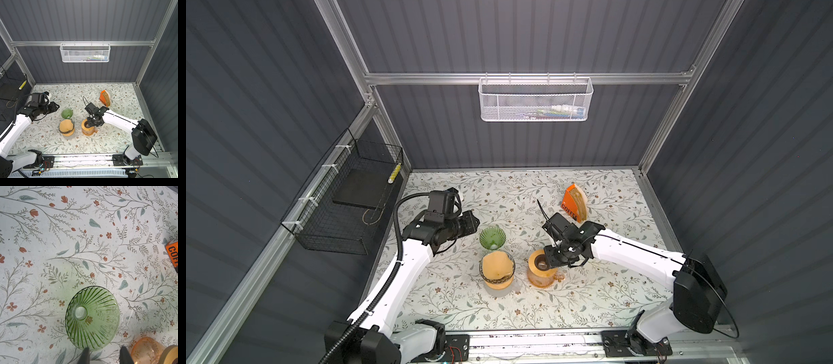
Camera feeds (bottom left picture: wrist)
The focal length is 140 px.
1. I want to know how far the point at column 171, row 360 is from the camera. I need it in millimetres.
About 240 mm.
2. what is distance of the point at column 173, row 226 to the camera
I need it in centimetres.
Around 45.8 cm.
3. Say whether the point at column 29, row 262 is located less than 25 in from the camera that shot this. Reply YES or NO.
YES.
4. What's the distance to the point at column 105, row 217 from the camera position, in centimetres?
About 35.0 cm.
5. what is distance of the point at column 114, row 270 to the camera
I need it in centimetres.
33.9 cm or so.
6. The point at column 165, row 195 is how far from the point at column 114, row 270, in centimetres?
The distance is about 35.4 cm.
